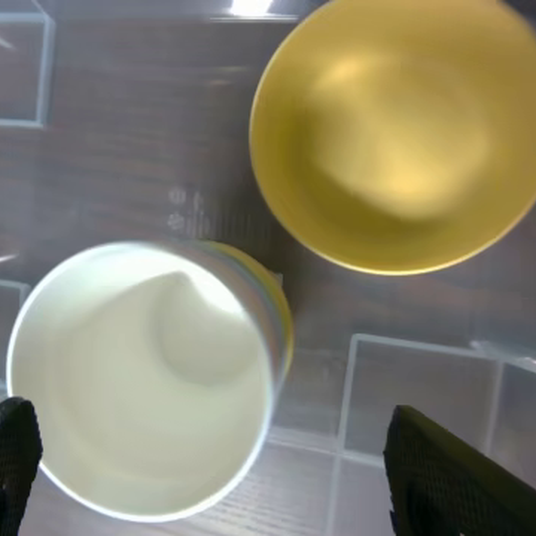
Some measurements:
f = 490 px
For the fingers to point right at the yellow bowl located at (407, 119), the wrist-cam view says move up.
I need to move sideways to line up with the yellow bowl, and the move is 9.6 centimeters right.
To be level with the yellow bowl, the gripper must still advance 16.9 centimeters.
